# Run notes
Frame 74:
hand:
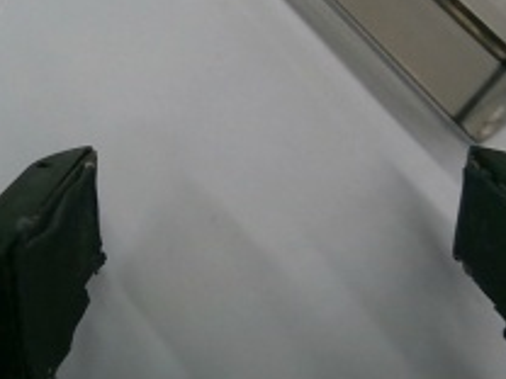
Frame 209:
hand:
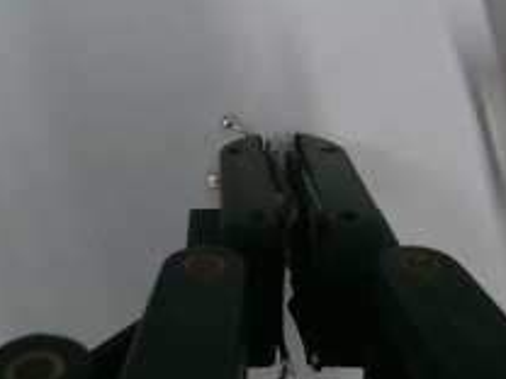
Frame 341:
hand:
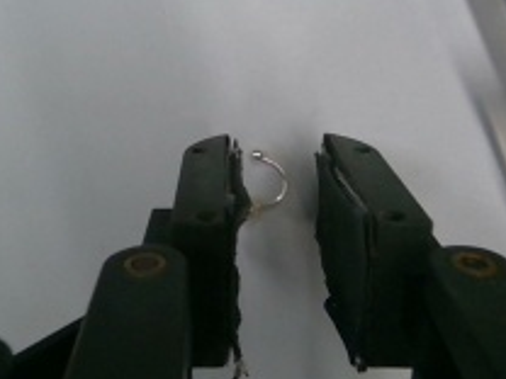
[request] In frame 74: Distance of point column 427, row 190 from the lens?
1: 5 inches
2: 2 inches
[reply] 1
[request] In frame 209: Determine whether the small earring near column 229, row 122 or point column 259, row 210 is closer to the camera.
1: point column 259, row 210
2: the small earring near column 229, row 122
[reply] 1
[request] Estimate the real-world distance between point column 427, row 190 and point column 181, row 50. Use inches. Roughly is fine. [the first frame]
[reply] 3 inches
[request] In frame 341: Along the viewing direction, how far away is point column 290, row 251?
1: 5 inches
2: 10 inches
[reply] 1
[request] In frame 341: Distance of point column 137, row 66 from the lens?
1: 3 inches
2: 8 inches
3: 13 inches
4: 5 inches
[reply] 4
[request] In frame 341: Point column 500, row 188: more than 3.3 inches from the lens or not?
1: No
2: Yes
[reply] 2
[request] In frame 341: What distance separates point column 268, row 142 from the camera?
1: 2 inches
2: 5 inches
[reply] 2
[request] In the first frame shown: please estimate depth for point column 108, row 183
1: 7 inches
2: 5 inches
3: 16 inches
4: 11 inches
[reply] 2
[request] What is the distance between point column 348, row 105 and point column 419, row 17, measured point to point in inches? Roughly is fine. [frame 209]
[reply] 1 inch
